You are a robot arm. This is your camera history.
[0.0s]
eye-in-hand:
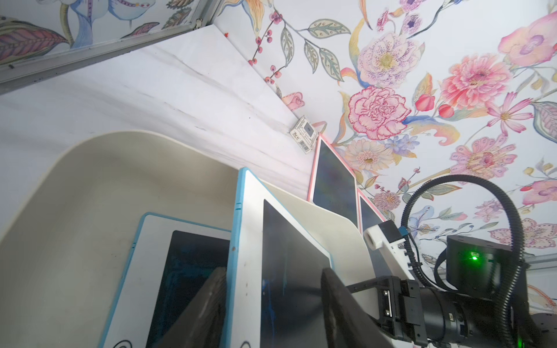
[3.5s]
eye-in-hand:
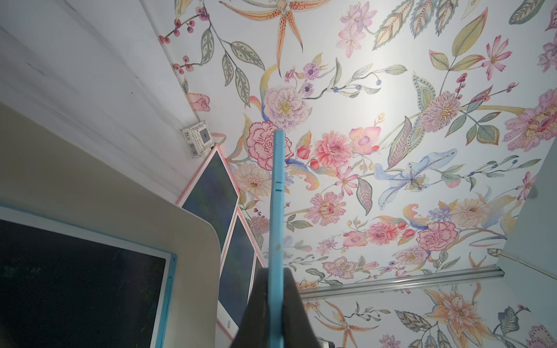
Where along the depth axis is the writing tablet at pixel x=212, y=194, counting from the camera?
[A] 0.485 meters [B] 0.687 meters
[A]
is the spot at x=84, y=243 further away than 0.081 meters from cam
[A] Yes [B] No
[A]
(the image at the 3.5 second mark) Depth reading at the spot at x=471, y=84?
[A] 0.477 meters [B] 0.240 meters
[A]
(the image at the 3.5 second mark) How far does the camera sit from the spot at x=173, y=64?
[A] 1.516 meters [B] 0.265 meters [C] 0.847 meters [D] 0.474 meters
[D]
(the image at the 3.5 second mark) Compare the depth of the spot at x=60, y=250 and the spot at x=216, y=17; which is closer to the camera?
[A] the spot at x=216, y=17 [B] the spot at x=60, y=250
[B]
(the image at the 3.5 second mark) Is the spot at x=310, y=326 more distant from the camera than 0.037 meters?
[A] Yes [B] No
[A]
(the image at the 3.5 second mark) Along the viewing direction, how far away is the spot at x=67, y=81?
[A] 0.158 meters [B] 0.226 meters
[B]
